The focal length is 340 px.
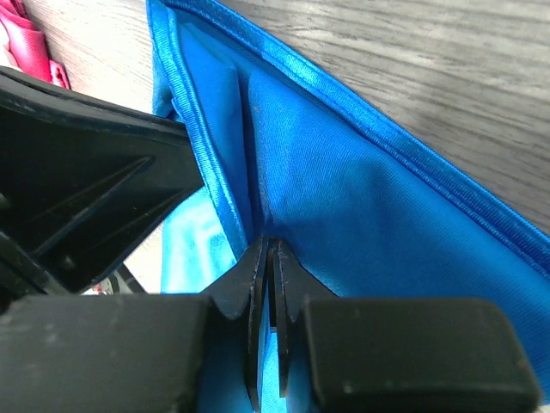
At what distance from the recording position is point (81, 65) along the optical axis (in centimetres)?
26.1

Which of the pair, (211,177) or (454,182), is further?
(211,177)

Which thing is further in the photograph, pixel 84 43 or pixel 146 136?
pixel 84 43

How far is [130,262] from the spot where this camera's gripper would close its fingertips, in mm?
264

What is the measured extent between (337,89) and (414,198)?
40 mm

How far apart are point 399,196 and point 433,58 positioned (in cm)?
3.7

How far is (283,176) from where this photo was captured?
0.124 m

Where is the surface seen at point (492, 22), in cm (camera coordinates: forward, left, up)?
(7.3, -4.7, 4.0)

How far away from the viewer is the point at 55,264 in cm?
10.9

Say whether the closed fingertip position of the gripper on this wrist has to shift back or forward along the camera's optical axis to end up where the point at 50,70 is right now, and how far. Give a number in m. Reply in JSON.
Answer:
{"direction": "forward", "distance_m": 0.156}

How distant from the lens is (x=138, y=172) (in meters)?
0.120

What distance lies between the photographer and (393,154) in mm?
98

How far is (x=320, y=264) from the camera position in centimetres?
12.9

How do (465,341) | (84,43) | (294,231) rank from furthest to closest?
(84,43) → (294,231) → (465,341)

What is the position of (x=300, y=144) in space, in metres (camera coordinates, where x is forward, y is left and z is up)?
(0.114, -0.008, 0.021)

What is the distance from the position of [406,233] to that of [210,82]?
82mm

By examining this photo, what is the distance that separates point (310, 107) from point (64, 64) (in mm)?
280

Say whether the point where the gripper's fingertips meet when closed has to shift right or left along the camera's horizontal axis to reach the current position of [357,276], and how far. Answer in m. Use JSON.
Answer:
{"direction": "right", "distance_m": 0.031}

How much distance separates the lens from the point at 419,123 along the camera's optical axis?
0.091m

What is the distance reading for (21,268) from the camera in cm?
9.5

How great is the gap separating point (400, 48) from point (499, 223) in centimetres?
5.2

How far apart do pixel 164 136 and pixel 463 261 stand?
104mm

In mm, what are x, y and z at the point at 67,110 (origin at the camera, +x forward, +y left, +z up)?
(93, 59, 27)

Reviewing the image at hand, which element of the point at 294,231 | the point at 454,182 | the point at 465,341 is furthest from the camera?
the point at 294,231

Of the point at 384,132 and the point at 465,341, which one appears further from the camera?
the point at 384,132

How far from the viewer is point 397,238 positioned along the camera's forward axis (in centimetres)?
10.2

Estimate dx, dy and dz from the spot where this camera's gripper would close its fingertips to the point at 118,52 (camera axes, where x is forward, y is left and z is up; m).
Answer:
(0.057, 0.095, 0.113)
